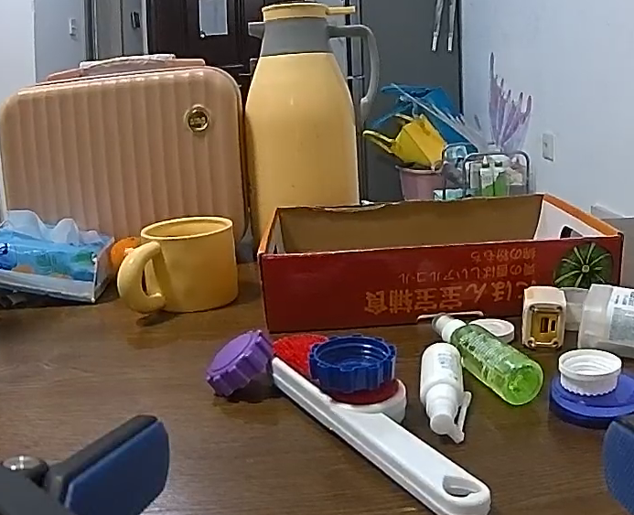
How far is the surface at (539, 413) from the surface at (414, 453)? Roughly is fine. 0.12m.
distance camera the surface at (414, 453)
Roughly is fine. 0.35m.
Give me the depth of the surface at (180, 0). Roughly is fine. 4.82m.
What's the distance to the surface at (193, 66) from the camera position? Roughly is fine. 0.83m.
